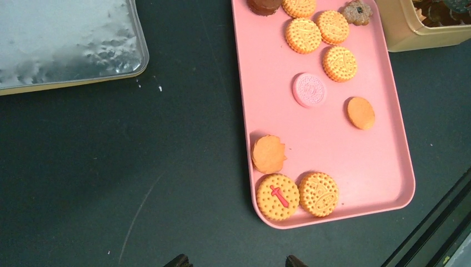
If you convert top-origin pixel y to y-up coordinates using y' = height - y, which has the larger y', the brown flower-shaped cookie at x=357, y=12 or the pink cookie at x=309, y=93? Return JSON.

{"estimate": "the brown flower-shaped cookie"}

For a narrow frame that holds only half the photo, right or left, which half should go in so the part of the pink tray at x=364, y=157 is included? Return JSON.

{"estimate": "right"}

